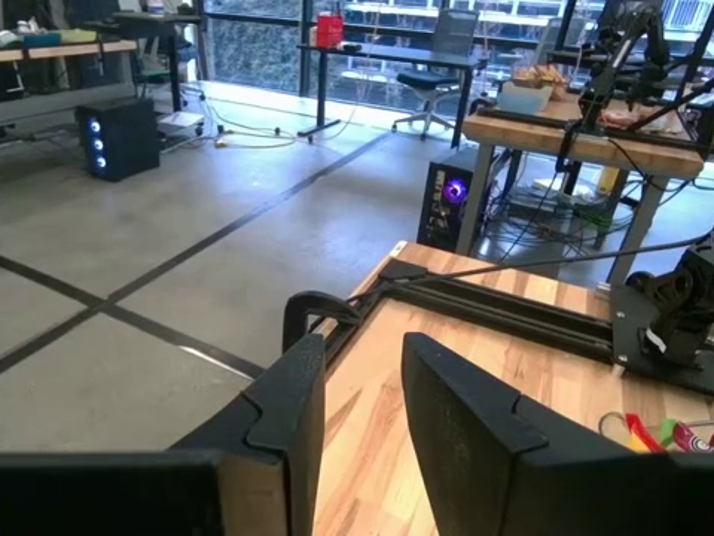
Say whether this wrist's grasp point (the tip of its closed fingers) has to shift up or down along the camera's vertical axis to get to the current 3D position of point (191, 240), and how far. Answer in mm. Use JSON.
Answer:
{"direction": "up", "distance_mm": 173}

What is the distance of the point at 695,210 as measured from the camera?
331.9 centimetres

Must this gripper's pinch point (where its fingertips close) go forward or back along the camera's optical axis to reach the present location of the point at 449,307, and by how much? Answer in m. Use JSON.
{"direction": "forward", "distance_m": 0.579}

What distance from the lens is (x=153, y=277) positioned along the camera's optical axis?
7.465ft

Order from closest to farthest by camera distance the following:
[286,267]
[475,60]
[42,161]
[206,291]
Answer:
[206,291] < [286,267] < [42,161] < [475,60]

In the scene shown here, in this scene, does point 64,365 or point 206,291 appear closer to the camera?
point 64,365

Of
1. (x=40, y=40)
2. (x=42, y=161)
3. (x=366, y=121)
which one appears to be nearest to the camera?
(x=40, y=40)

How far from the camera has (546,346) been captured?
0.647 metres

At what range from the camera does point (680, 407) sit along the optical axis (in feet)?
1.861

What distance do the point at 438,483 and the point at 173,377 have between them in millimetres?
1807

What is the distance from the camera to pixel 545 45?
3065 mm

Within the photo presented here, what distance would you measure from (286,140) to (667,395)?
4.172m

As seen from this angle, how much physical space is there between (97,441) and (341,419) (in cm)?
128.5

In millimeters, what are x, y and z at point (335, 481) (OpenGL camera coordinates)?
(-20, -194, -435)

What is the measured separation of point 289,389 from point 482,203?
6.536 ft

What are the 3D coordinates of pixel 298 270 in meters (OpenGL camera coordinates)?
(-0.305, -0.012, -2.447)

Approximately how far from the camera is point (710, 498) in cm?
3.7

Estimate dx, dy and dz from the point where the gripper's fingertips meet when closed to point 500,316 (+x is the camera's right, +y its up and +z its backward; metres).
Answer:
(0.192, -0.046, -0.563)

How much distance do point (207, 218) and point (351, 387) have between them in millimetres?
2548

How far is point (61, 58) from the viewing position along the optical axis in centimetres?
307.3

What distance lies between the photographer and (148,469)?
0.033m

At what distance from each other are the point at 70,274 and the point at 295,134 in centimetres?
276.8

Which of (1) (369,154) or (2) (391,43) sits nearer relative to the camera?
(1) (369,154)

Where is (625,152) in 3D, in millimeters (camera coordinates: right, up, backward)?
(868, 374, -1617)

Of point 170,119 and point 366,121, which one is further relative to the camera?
point 366,121

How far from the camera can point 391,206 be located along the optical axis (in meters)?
3.264

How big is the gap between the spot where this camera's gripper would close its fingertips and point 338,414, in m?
0.419
